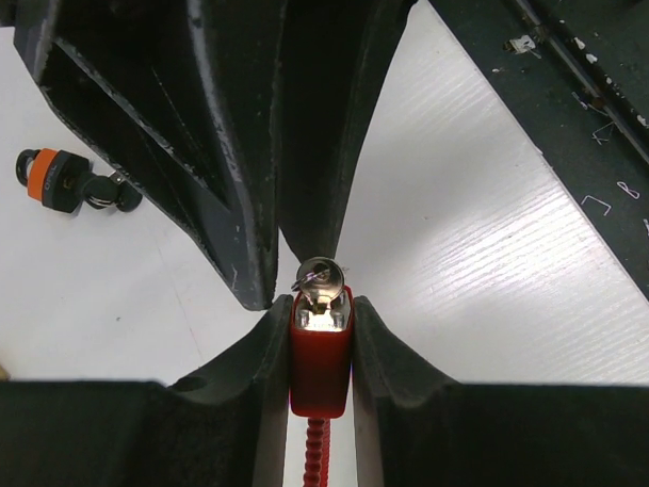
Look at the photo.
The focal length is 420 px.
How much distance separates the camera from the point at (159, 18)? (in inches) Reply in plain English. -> The distance between the lens and the point at (159, 18) is 3.2 inches.
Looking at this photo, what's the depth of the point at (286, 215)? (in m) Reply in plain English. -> The distance between the lens and the point at (286, 215) is 0.128 metres.
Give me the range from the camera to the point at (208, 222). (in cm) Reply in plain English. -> The point at (208, 222) sits 10.9 centimetres from the camera.
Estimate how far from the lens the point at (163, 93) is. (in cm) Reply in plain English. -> In this image, the depth of the point at (163, 93) is roughly 9.2 centimetres.
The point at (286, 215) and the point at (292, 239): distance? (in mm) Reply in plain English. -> The estimated distance from the point at (292, 239) to the point at (286, 215) is 9 millimetres.
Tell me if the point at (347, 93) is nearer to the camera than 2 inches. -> No.
